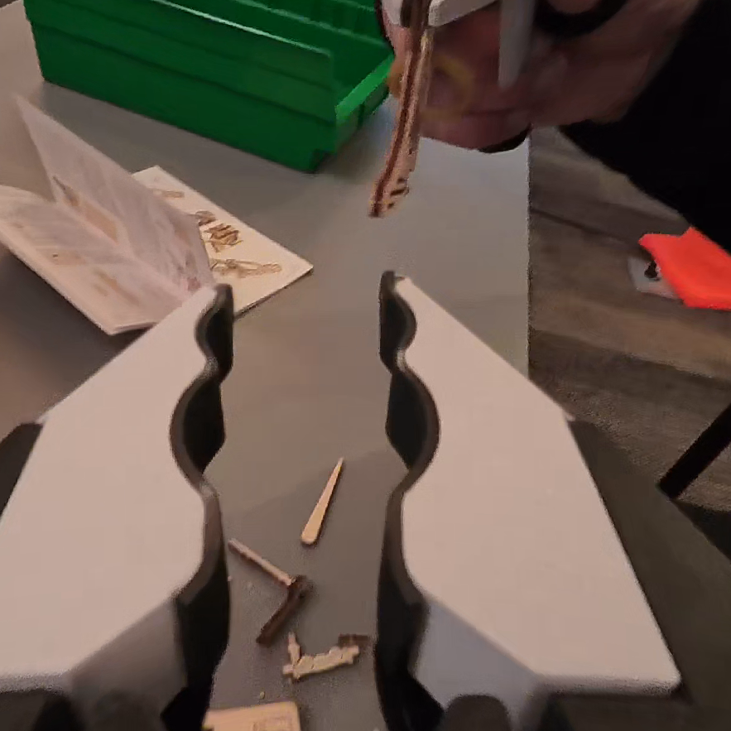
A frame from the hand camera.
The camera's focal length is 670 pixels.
> Distance from camera to the spot at (347, 347) minus distance to the spot at (223, 582): what is it?
about 33.1cm
> Along the viewing direction, how far away is the spot at (682, 661)?
about 6.7cm
> the depth at the spot at (99, 245)?
about 39.9cm
> What's the as-the-crow-flies distance from the spot at (682, 661) to the spot at (699, 182)?
about 31.5cm
> What margin of depth does the spot at (225, 33) have over the spot at (699, 182)?
about 14.6cm
> What's the camera's distance to the spot at (69, 561)?
about 7.1cm
> What's the as-the-crow-flies distance from the spot at (225, 33) to the spot at (99, 245)?
about 19.6cm
